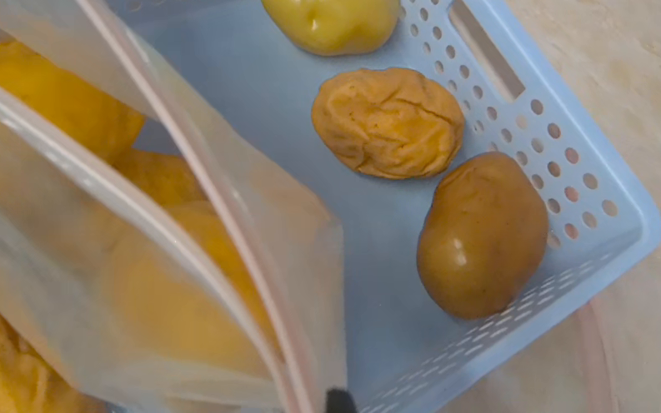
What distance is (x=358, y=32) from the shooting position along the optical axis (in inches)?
12.98

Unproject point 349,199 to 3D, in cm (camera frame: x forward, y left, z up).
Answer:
(32.5, -1.0, 0.7)

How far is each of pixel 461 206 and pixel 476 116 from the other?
77 mm

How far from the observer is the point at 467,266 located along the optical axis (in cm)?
28.2

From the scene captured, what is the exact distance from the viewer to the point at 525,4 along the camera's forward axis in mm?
431

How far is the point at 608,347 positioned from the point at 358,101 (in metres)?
0.197

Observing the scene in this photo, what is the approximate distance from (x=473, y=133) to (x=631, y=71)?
7.05 inches

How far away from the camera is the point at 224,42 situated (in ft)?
1.124

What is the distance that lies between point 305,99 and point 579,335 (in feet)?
0.671

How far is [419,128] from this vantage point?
0.302 metres

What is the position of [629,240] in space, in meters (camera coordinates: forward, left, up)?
(0.278, -0.143, -0.013)

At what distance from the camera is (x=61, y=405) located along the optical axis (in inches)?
8.49

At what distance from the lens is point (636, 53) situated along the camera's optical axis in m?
0.442

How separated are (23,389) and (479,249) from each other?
20.0 cm

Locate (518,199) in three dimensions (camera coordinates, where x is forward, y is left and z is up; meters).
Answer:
(0.295, -0.097, 0.006)

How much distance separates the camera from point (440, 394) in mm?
223

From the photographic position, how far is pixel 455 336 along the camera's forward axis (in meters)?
0.307
